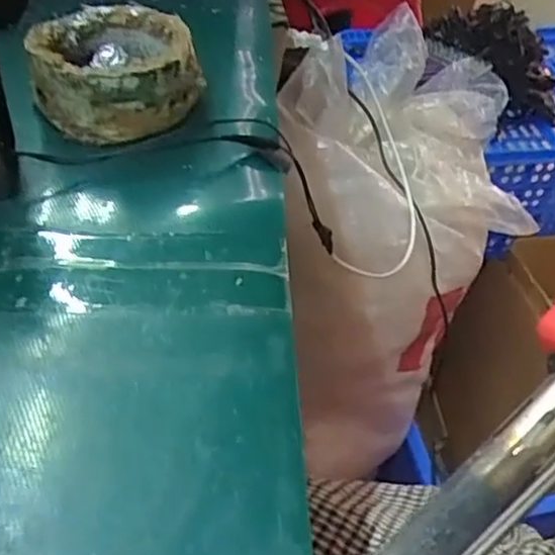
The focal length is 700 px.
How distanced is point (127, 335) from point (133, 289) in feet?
0.085

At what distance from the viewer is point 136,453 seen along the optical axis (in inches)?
9.42

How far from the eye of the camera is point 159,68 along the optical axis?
0.350 m

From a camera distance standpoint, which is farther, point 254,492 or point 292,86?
point 292,86

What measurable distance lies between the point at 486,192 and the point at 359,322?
7.08 inches

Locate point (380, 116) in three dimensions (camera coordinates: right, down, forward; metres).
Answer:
(0.104, -0.163, 0.708)

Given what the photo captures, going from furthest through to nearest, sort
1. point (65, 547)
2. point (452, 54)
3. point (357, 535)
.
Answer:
point (452, 54) > point (357, 535) > point (65, 547)

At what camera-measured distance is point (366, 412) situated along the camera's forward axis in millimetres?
760

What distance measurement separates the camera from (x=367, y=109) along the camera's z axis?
71.5 cm

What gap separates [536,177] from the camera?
99.2cm

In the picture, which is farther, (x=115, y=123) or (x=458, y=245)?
(x=458, y=245)

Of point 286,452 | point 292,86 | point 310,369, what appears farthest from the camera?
point 310,369

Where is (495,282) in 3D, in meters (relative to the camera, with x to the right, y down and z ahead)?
(0.328, 0.008, 1.052)

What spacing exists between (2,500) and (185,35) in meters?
0.251

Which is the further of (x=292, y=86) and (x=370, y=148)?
(x=370, y=148)

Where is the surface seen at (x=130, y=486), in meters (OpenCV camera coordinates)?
(-0.049, 0.070, 0.231)

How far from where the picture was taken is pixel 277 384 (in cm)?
26.0

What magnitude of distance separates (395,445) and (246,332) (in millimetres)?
572

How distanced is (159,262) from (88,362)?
0.201 feet

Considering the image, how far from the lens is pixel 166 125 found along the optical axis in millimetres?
366

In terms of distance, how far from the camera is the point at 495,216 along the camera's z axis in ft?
2.292

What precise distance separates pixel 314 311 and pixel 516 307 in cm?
54.3

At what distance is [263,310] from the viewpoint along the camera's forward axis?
288mm
